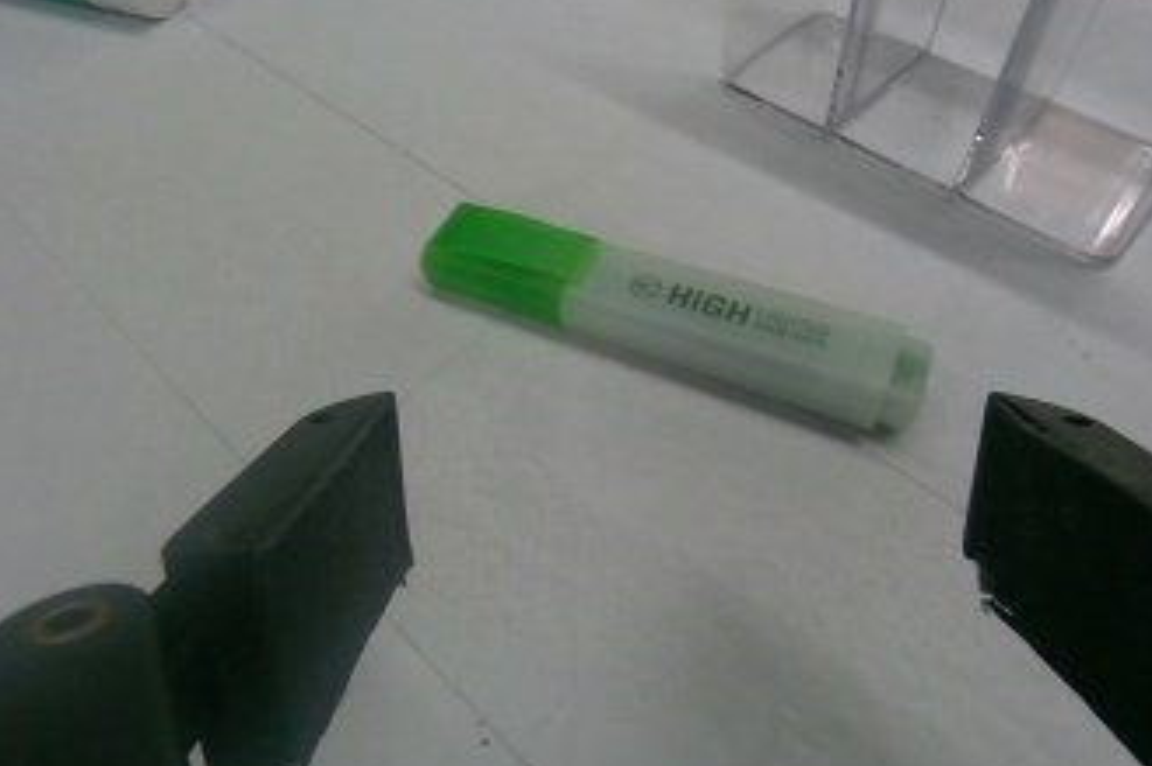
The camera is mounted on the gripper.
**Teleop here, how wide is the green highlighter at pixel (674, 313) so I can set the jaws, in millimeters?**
around 24 millimeters

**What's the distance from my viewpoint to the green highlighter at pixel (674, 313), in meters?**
around 0.173 meters

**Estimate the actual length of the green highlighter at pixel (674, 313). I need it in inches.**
around 4.7 inches

